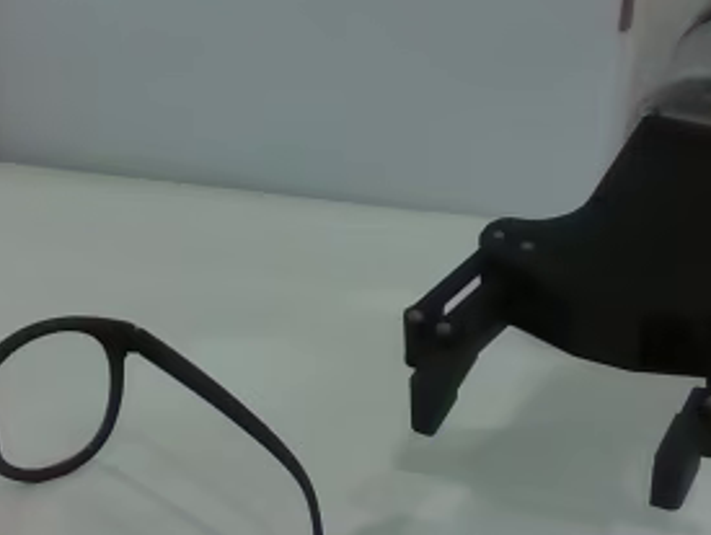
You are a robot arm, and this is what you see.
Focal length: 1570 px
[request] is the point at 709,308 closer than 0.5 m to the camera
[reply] Yep
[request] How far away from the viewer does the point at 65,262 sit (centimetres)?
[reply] Maybe 78.0 cm.
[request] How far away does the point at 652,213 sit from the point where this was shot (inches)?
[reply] The camera is 18.2 in from the point at 652,213.
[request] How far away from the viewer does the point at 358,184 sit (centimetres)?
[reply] Depth: 94.4 cm.
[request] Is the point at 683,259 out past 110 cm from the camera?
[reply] Nope
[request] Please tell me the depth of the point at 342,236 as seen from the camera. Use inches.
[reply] 34.2 in or so.
